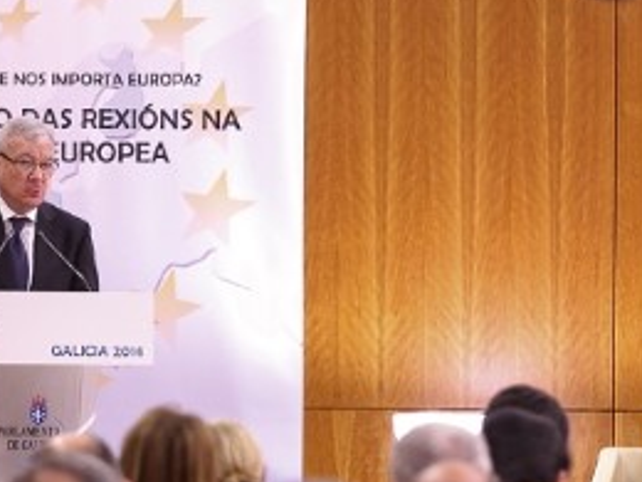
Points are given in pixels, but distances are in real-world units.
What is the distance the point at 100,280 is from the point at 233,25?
114cm

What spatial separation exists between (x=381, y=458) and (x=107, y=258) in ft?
4.44

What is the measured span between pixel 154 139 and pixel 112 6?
55 centimetres

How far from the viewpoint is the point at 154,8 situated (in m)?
15.2

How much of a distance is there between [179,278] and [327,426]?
0.85 metres

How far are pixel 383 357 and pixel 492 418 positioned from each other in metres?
5.99

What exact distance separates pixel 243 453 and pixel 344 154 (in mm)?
6098

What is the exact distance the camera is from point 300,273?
1517 centimetres

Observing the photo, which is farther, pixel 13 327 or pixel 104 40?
pixel 104 40

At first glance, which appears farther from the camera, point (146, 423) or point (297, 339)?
point (297, 339)

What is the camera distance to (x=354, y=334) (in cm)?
1529

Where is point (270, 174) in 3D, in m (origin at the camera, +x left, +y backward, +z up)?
(0.20, -15.19, 0.26)

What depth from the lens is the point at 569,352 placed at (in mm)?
15207

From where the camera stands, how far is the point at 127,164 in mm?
15171

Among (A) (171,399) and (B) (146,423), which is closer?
(B) (146,423)

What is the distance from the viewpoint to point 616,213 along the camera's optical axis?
15.2 meters

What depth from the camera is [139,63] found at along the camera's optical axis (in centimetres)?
1516

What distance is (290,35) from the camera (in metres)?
15.2

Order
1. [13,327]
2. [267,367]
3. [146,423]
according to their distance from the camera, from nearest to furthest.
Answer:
[146,423], [13,327], [267,367]

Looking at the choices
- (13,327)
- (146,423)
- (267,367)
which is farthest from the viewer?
(267,367)

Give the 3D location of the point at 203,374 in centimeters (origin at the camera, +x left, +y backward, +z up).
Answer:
(46, -1508, -52)

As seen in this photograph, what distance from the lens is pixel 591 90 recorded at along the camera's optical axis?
15178mm

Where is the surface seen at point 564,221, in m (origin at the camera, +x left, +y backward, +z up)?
(-0.97, -15.21, 0.08)
